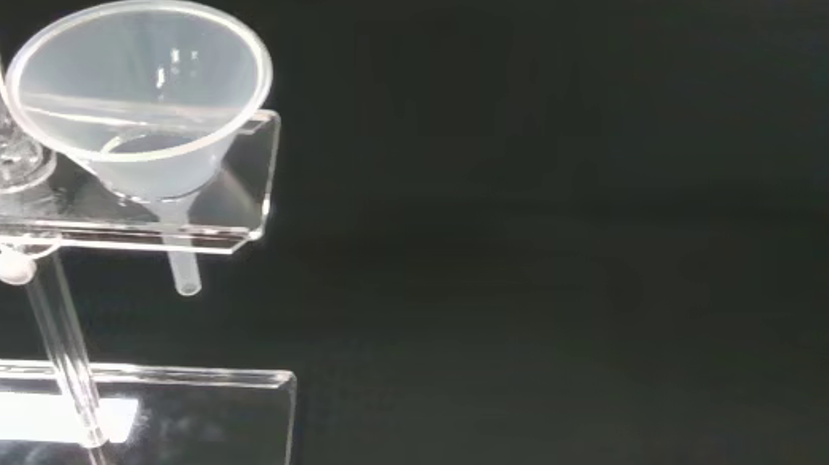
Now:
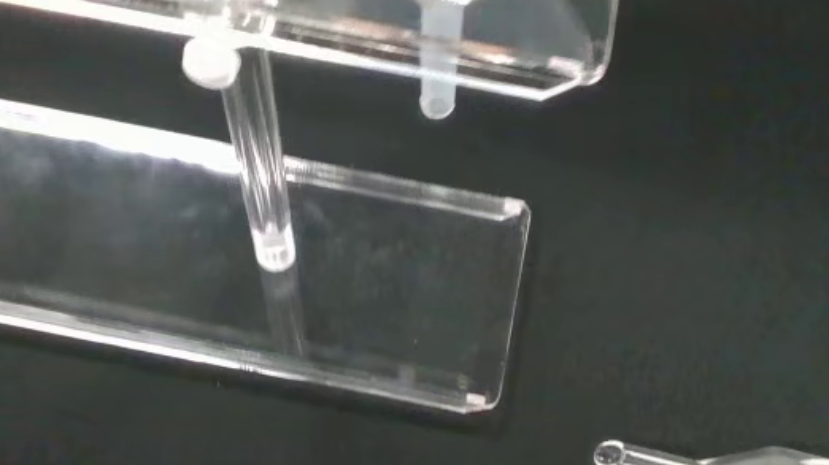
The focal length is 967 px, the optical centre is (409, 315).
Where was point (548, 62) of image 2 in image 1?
[231, 230]
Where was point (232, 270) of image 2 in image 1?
[57, 452]
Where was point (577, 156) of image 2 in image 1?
[330, 334]
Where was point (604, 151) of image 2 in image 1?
[350, 328]
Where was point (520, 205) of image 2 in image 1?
[288, 374]
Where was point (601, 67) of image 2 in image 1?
[265, 228]
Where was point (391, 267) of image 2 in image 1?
[189, 432]
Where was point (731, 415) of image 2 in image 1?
out of view
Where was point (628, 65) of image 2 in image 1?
[362, 268]
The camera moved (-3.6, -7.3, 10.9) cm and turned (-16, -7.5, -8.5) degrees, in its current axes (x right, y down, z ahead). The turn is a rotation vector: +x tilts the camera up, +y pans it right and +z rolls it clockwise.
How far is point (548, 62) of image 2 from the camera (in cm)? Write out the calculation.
Same point in image 1: (231, 230)
Lens distortion: small
Corrected for the turn = (231, 230) rotated by (16, 7.5, 8.5) degrees = (388, -71)
Parallax in x = 388 - 548 = -160 px
Pixels from centre = 388 - 409 = -21 px
Depth = (focal length * move right - pixels from centre * move ahead) / parallax = (967 * (-3.6) - (-21) * 10.9) / (-160) = (-3481.2 - (-228.9)) / (-160) = -3252.3 / (-160) = 20.3 cm
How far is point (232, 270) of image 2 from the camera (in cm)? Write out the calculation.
Same point in image 1: (57, 452)
Lens distortion: small
Corrected for the turn = (57, 452) rotated by (16, 7.5, 8.5) degrees = (197, 138)
Parallax in y = 138 - 270 = -132 px
Pixels from centre = 138 - 315 = -177 px
Depth = (focal length * move down - pixels from centre * move ahead) / parallax = (967 * (-7.3) - (-177) * 10.9) / (-132) = (-7059.1 - (-1929.3)) / (-132) = -5129.8 / (-132) = 38.9 cm
